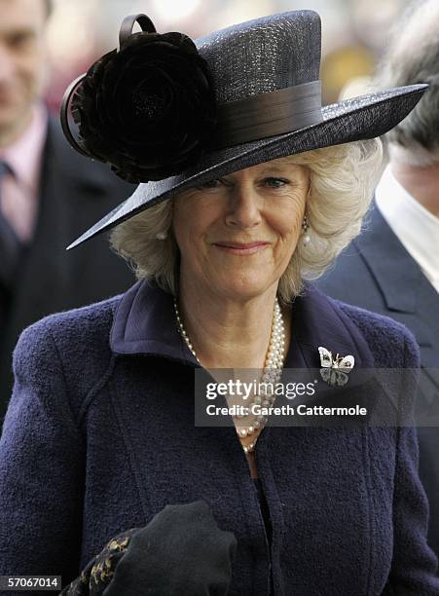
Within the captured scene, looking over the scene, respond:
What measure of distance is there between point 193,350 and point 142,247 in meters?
0.22

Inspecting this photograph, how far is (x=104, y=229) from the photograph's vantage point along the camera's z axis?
3.39m

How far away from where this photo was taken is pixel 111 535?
10.6 feet

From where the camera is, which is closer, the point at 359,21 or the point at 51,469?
the point at 51,469

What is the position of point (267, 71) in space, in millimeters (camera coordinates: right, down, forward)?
(81, -385, 3299)

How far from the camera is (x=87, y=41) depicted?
5.52 m

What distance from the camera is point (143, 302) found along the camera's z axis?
3.63 m

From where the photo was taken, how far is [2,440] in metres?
3.37

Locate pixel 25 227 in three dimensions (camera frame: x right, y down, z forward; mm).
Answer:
(-442, -161, 4430)

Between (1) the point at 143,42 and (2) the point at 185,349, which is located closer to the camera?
(1) the point at 143,42

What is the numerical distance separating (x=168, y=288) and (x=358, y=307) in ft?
2.06

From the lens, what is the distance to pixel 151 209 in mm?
3543

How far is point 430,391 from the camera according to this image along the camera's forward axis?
399 cm

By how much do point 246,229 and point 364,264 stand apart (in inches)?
46.3

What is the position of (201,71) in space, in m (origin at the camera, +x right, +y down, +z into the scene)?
(-0.03, -0.36, 3.12)

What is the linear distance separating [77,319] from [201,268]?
25 cm

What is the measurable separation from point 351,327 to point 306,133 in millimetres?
691

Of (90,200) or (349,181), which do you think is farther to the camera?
(90,200)

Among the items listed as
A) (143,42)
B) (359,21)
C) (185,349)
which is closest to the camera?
(143,42)

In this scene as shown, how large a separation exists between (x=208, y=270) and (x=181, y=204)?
0.13 metres

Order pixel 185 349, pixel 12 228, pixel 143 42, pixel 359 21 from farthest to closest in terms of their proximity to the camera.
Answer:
pixel 359 21
pixel 12 228
pixel 185 349
pixel 143 42

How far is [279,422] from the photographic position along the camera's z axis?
3.55 m

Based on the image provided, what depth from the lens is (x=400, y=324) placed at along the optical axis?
3939 millimetres
